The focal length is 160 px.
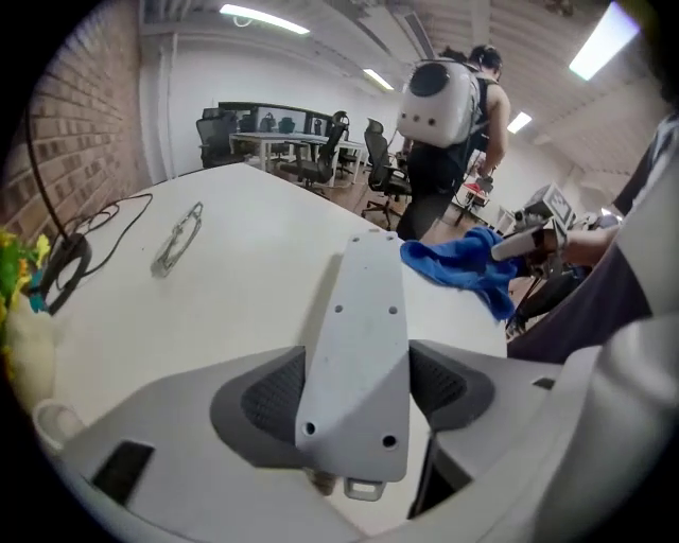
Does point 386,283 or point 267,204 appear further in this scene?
point 267,204

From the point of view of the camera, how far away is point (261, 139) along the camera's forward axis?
1379 mm

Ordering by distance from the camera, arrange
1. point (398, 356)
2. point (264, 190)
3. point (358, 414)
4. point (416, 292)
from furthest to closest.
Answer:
point (264, 190), point (416, 292), point (398, 356), point (358, 414)

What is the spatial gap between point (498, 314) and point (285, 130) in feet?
15.597

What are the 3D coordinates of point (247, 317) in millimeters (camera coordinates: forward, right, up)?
(117, -88, -44)

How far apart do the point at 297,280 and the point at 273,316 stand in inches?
1.77

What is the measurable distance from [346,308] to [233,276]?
123 millimetres

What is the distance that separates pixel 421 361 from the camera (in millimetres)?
71

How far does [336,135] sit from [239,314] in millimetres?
1958

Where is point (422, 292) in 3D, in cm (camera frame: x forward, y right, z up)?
(18.6, 8.6, -3.3)

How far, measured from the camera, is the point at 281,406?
5.5cm

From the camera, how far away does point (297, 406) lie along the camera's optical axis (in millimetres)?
67

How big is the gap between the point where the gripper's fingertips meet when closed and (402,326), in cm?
3.2

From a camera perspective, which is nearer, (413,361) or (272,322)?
(413,361)

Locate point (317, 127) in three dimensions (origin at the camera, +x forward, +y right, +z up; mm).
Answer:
(3337, -910, 3571)

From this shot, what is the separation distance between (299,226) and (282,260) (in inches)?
2.97

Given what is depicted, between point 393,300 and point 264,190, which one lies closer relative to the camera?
point 393,300

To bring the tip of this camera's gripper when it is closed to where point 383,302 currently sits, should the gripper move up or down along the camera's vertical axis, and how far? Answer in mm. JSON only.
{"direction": "up", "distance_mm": 28}

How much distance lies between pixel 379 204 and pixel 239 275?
2.266 metres

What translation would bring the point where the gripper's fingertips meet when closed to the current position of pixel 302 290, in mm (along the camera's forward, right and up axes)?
(41, -57, 29)

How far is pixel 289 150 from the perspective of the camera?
274.9cm

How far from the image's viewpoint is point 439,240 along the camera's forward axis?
2.156m

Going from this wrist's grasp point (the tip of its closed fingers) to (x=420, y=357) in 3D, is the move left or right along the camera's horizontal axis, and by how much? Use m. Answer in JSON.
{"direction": "right", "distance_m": 0.027}

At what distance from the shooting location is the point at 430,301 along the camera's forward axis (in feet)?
0.581

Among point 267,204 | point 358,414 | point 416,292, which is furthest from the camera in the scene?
point 267,204

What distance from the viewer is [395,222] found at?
7.032 ft

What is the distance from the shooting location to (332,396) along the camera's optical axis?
0.065 meters
